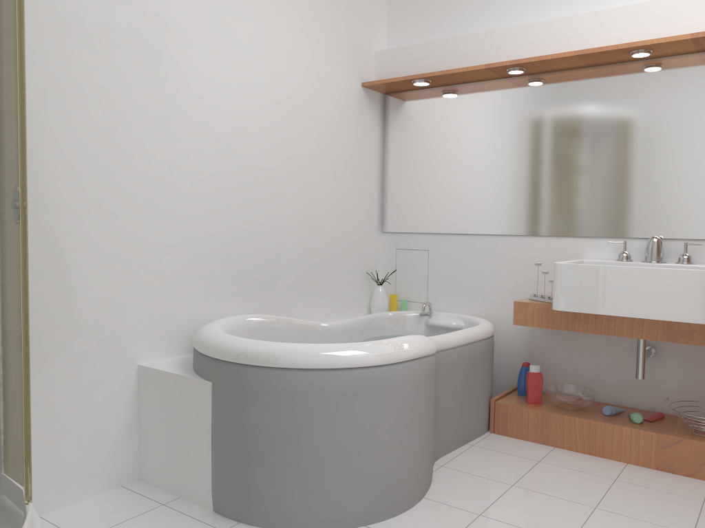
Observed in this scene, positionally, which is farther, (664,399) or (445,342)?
(664,399)

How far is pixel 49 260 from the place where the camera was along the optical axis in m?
2.20

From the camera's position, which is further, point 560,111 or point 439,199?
point 439,199

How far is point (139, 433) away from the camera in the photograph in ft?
8.33

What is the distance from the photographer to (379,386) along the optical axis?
218cm

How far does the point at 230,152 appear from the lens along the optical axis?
2.88 meters

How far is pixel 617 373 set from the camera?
317 centimetres

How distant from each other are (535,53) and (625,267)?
4.24 feet

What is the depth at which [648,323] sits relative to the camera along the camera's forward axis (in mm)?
2746

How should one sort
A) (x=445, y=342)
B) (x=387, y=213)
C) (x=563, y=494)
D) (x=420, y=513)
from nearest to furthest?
(x=420, y=513), (x=563, y=494), (x=445, y=342), (x=387, y=213)

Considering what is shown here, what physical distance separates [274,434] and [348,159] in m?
1.95

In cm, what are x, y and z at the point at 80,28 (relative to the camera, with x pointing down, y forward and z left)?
(-87, 225, 100)

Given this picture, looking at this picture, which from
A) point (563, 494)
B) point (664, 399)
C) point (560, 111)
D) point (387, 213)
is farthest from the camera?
point (387, 213)

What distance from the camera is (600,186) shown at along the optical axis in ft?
10.4

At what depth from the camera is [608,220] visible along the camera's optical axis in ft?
10.4

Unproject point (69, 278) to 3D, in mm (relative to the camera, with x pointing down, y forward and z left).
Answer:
(52, 2266, 1049)

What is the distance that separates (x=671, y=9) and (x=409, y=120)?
5.00 feet

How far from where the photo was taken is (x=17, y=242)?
1725mm

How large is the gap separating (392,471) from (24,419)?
48.7 inches

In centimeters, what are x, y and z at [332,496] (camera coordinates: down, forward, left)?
(82, 214, 7)

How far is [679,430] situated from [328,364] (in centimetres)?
176

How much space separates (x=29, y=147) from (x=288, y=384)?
1221 mm
